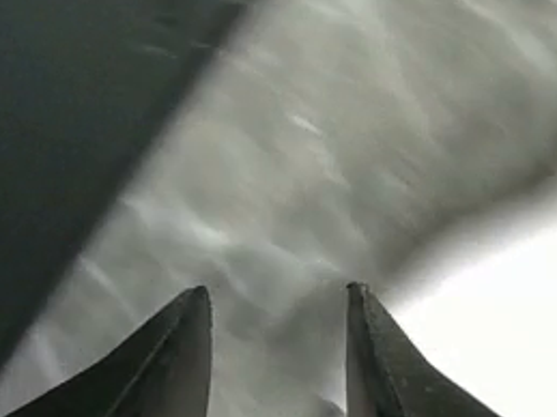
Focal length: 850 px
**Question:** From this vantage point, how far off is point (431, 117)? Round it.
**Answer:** 8 inches, roughly.

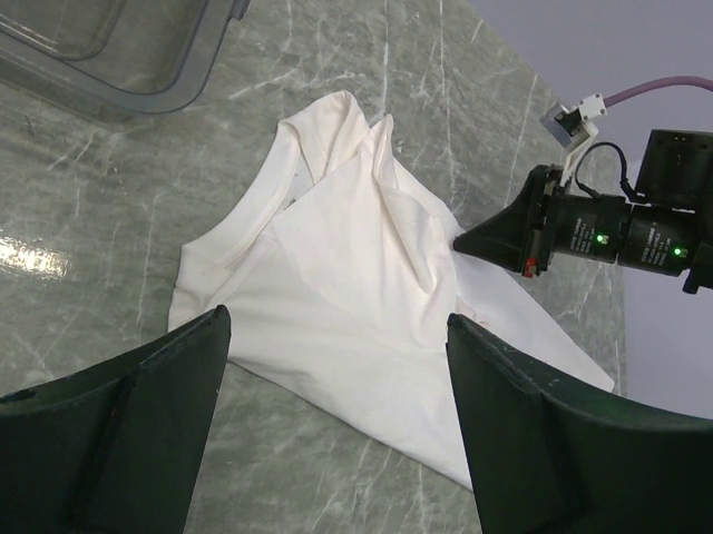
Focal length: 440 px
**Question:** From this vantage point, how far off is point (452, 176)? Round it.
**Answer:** 21 inches, roughly.

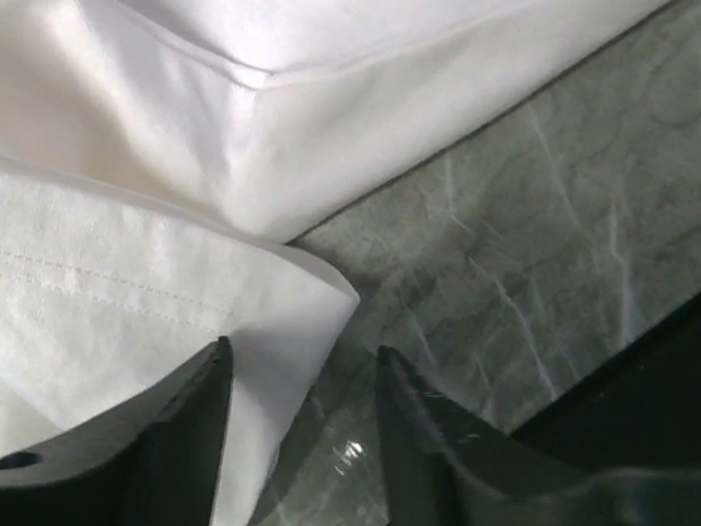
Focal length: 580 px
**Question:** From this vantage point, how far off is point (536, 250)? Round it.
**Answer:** 6 inches, roughly.

